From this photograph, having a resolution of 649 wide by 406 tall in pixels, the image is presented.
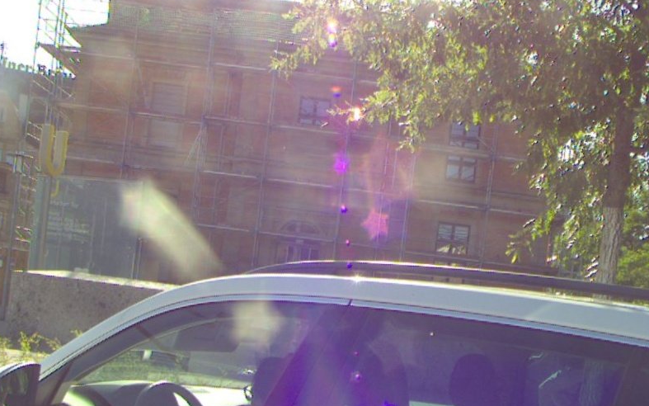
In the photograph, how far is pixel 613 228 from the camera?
4.73 meters

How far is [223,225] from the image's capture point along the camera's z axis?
31.9m

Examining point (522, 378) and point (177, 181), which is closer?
point (522, 378)

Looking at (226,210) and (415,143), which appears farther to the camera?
(226,210)

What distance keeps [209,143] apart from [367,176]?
271 inches

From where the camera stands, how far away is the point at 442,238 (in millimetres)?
38422

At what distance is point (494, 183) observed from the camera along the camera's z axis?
33.4 m

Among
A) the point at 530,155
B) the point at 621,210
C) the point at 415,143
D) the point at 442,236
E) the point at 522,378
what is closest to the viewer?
the point at 522,378

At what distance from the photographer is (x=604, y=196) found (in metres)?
4.71

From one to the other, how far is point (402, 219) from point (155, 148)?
1050 centimetres

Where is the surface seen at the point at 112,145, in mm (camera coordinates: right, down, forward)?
(-8681, -2164, 34408)

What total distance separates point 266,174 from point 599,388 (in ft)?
103

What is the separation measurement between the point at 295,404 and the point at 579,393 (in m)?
2.17

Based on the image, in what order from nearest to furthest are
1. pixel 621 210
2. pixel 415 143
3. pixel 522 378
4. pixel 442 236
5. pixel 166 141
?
pixel 522 378, pixel 621 210, pixel 415 143, pixel 166 141, pixel 442 236

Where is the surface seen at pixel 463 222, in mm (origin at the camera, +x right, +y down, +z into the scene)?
(5678, 775, 33283)

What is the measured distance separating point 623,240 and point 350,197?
2817 centimetres

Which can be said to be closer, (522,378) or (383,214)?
(522,378)

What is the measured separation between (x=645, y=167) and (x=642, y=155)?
1.45ft

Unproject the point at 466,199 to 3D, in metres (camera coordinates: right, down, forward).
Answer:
(5.78, -0.13, 33.34)

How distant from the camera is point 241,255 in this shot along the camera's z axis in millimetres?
32820

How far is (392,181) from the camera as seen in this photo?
33410 mm

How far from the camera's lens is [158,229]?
24614mm

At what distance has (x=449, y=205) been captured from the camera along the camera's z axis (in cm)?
3226
